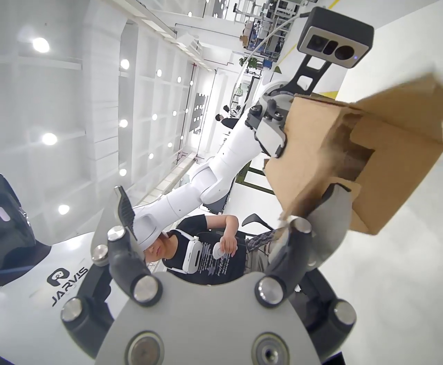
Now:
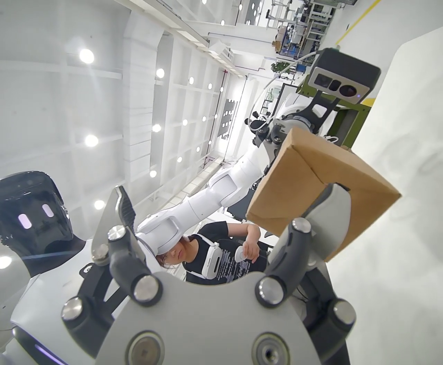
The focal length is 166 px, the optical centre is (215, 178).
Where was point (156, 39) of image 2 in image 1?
[119, 27]
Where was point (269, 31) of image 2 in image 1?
[236, 25]
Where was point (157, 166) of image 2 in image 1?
[127, 164]
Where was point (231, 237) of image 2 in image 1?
[210, 229]
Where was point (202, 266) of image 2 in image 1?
[183, 261]
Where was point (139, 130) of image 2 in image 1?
[104, 126]
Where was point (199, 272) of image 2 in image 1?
[180, 267]
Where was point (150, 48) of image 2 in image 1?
[112, 37]
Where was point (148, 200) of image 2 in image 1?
hidden
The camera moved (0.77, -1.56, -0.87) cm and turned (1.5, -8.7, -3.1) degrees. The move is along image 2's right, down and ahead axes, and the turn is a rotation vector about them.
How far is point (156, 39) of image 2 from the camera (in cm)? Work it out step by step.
In image 1: (119, 27)
Lens distortion: too large to triangulate
Depth by eye ≈ 381.3 cm
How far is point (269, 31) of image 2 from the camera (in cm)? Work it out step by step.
In image 1: (236, 25)
Lens distortion: too large to triangulate
Depth by eye ≈ 455.7 cm
